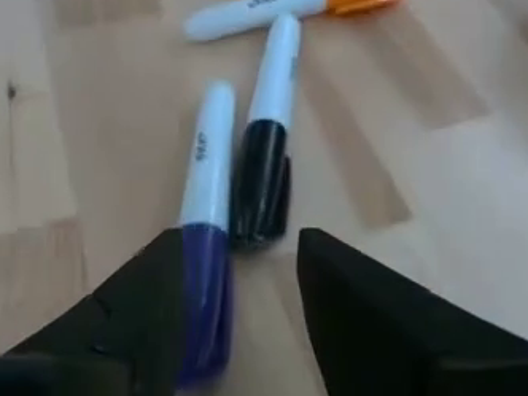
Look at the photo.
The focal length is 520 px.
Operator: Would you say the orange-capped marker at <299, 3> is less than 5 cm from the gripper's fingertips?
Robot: No.
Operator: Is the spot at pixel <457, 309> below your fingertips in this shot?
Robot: Yes.
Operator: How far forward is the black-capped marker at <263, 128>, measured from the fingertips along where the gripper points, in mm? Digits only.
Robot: 41
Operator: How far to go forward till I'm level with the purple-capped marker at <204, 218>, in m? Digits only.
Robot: 0.017
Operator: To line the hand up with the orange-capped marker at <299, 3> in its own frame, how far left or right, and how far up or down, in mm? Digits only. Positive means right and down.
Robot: [24, -47]
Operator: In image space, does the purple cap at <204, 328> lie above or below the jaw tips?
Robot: Below.
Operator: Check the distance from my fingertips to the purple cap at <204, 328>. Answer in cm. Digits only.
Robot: 1.9
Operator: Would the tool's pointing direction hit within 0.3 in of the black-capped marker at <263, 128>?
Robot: No.
